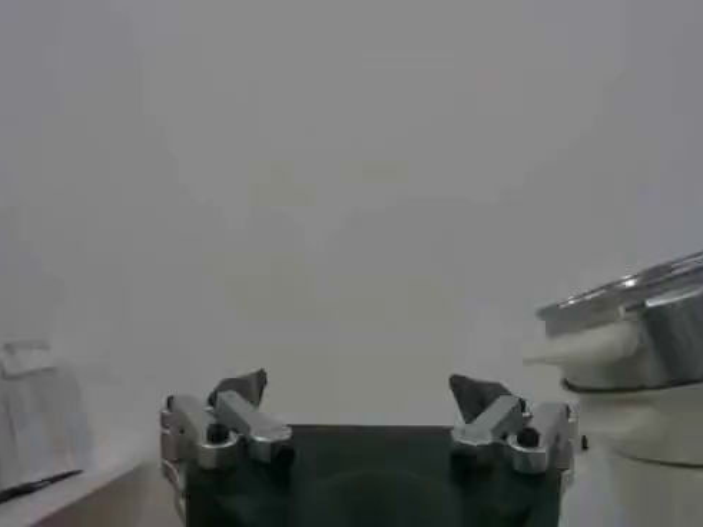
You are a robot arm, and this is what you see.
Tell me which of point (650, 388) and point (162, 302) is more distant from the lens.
It would be point (162, 302).
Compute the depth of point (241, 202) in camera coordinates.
That's 69.8 centimeters.
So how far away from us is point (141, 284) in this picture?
Approximately 69.2 centimeters.
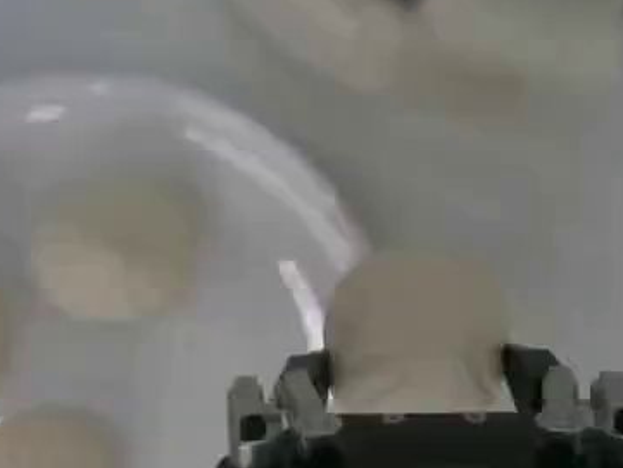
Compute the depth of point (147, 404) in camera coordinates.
That's 33.7 centimeters.
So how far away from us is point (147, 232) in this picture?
Approximately 33.9 centimeters.
